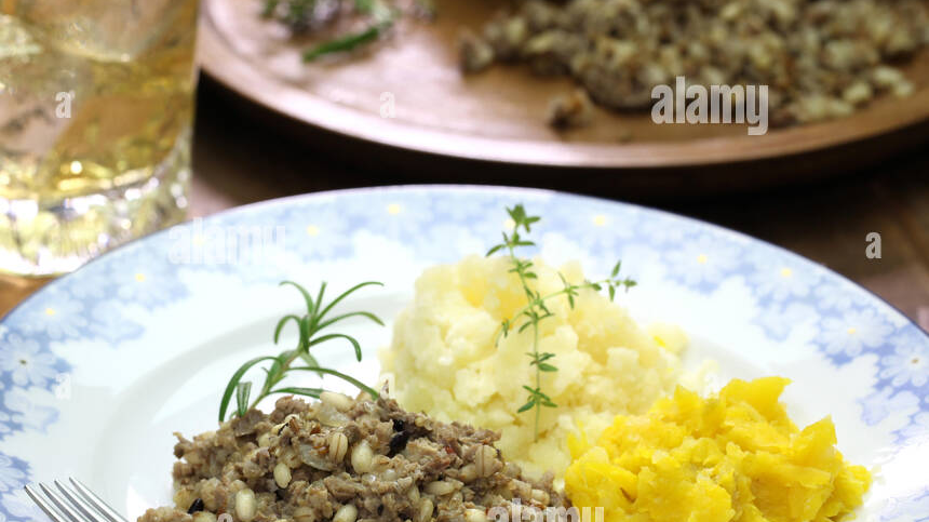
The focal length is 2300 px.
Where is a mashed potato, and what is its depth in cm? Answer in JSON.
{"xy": [498, 373], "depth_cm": 55.2}
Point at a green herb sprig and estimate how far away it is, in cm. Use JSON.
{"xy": [541, 303], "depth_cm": 55.0}
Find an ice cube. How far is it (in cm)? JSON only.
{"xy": [116, 0], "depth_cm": 61.8}
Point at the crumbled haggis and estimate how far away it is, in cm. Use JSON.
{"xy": [362, 518], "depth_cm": 51.0}
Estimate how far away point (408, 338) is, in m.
0.570
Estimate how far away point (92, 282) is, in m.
0.598
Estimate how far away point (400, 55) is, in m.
0.757
